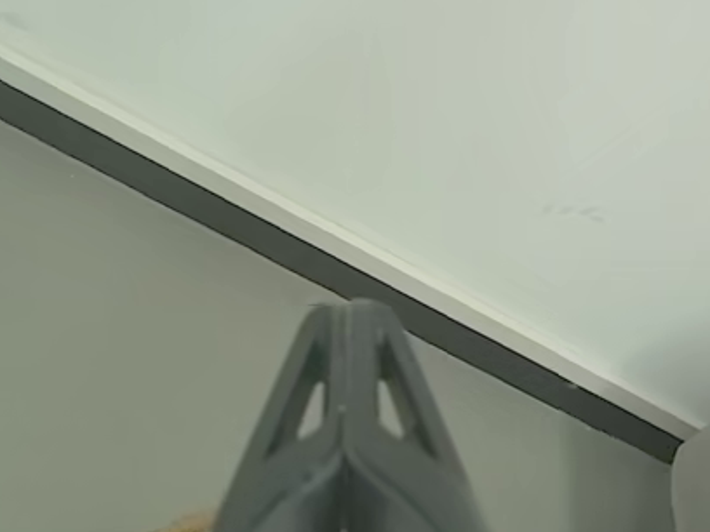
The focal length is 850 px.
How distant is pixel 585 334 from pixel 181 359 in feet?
1.258

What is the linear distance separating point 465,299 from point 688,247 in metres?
0.199

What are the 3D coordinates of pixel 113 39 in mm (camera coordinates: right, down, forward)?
(-190, -180, 669)

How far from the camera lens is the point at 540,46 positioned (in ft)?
2.101

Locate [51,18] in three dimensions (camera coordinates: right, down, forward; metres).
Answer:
(-0.238, -0.196, 0.663)

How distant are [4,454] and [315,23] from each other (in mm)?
384

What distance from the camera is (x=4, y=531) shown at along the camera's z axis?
0.514m

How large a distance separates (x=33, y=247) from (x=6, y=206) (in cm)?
4.5

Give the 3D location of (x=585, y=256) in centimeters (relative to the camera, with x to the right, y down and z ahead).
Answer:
(20.6, -0.8, 75.0)

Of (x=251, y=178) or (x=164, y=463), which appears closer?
(x=164, y=463)

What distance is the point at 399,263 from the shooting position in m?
0.768

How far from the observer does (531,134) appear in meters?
0.685

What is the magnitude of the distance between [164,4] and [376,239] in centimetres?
26.8

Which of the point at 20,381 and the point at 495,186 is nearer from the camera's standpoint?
the point at 20,381

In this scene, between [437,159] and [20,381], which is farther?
[437,159]

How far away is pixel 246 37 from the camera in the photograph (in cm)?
65.8

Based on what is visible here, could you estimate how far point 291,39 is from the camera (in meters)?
0.657

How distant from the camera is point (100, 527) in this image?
0.549 metres

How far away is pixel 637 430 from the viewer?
861mm

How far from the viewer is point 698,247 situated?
0.731 meters

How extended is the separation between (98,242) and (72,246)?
2.3 cm
